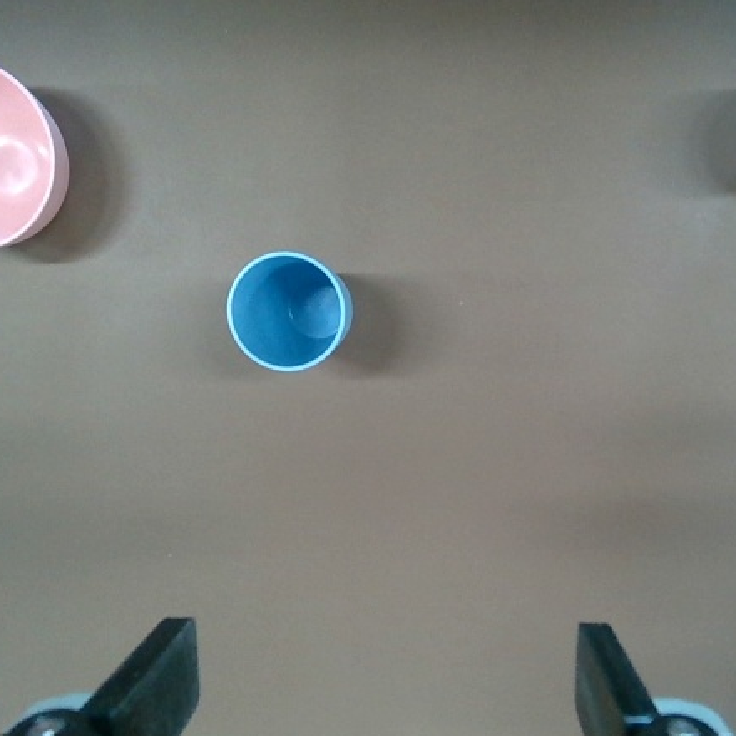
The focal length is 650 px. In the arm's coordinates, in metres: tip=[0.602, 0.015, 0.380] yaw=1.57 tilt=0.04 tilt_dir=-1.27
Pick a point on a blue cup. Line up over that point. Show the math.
Blue cup: at (288, 303)
Going straight down, the gripper lands at: (435, 415)
Gap right in the image ≈ -0.117 m
Gap up in the image ≈ 0.094 m
Image right, in the arm's axes = (cos(yaw), sin(yaw)) = (cos(1.57), sin(1.57)) = (0.001, 1.000)
Image up, in the arm's axes = (-sin(yaw), cos(yaw)) = (-1.000, 0.001)
Move = gap right · image right + gap up · image up = -0.117 · (0.001, 1.000) + 0.094 · (-1.000, 0.001) = (-0.094, -0.117) m
Goal = tip + move = (0.602, 0.015) + (-0.094, -0.117) = (0.508, -0.102) m
Length of the move = √((-0.094)² + (-0.117)²) = 0.150 m
Lined up already (within 0.02 m)? 0.150 ≥ 0.02, so no
